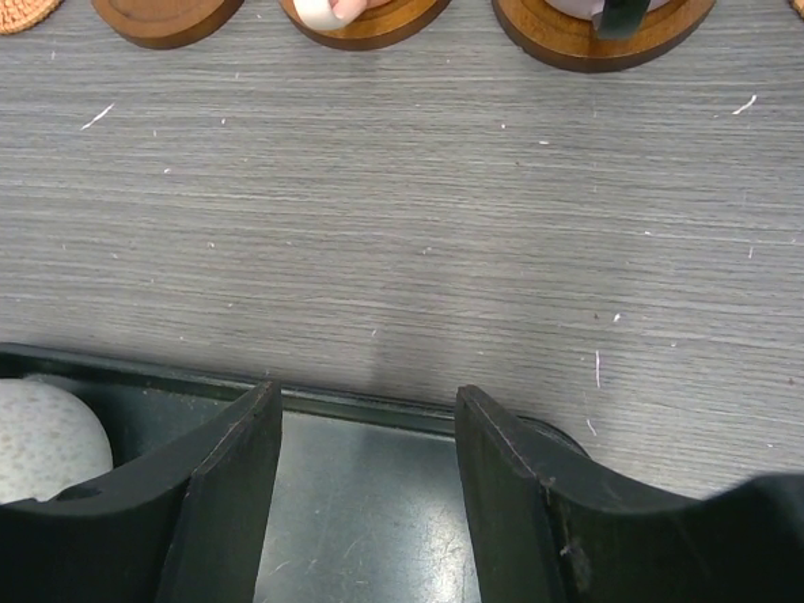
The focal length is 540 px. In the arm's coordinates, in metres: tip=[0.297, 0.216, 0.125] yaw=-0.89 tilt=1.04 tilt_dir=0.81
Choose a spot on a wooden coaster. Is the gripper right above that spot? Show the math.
Wooden coaster: at (564, 41)
Where the gripper would land: (414, 402)
Gap right in the image: about 0.072 m
Gap up in the image: about 0.167 m
Image right, in the arm's axes = (cos(yaw), sin(yaw)) = (cos(-0.89), sin(-0.89)) = (0.629, -0.777)
Image up, in the arm's axes = (-sin(yaw), cos(yaw)) = (0.777, 0.629)
Move = gap right * image right + gap up * image up = 0.072 * (0.629, -0.777) + 0.167 * (0.777, 0.629) = (0.175, 0.049) m
Target = tip + move = (0.297, 0.216) + (0.175, 0.049) = (0.472, 0.265) m
Length of the move = sqrt(0.175^2 + 0.049^2) = 0.182 m
Lined up (within 0.02 m)? 0.182 >= 0.02, so no
